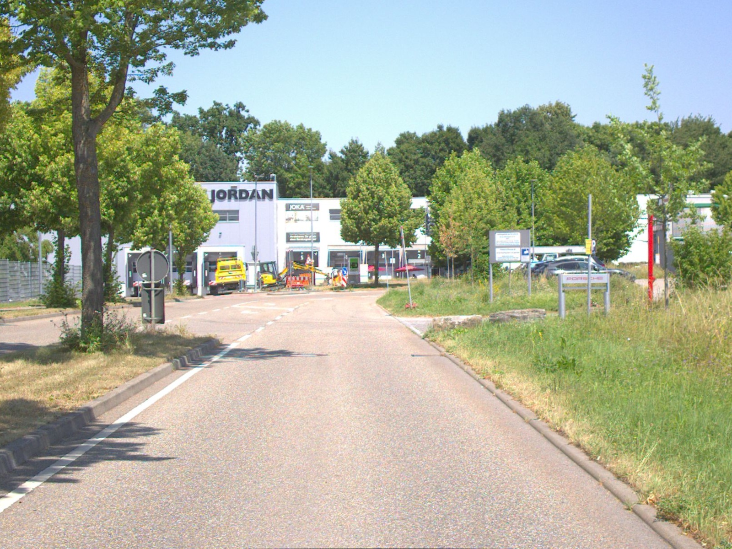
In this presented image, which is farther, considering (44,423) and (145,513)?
(44,423)

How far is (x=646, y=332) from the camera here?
24.4m

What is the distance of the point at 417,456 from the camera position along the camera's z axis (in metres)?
12.0

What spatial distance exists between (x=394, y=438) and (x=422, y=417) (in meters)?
1.96

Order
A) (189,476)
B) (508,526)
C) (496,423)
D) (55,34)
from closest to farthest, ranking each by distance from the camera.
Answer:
1. (508,526)
2. (189,476)
3. (496,423)
4. (55,34)

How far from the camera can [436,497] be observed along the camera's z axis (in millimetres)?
9871

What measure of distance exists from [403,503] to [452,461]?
2.23 metres

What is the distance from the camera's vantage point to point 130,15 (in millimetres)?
19778

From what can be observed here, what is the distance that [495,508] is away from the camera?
30.7 ft

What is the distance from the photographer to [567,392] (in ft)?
53.3

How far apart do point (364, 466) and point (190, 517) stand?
8.44ft

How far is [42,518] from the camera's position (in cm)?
911

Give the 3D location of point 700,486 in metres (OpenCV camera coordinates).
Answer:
(1.94, 1.22, 9.10)

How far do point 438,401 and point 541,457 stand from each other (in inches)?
191

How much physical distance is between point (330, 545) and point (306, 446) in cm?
442

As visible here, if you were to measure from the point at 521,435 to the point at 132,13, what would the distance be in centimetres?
888

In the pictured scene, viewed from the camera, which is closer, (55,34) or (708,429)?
(708,429)

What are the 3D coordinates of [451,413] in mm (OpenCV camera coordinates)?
(850, 1368, 15508)

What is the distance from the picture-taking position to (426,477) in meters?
11.0

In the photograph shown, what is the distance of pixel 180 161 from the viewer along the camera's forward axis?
2594 inches

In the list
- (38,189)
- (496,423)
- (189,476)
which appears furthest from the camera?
(38,189)

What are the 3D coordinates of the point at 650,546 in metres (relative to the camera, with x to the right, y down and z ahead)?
(1.50, 1.42, 8.24)

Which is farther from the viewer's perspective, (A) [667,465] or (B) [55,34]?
(B) [55,34]
